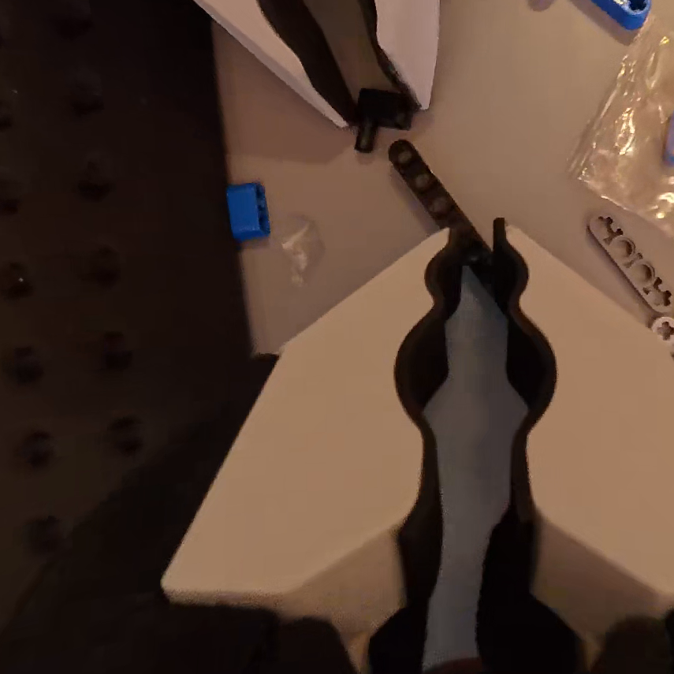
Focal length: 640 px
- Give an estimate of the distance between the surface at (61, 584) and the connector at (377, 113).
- 13.2 centimeters
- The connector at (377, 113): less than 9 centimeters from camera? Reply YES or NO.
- NO
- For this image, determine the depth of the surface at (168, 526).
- 7.7 centimeters
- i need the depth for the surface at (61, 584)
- 7.4 centimeters
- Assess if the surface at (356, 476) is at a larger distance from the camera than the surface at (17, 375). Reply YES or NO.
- NO
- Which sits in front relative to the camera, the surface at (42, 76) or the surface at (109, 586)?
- the surface at (109, 586)
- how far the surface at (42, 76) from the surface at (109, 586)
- 15.1 centimeters
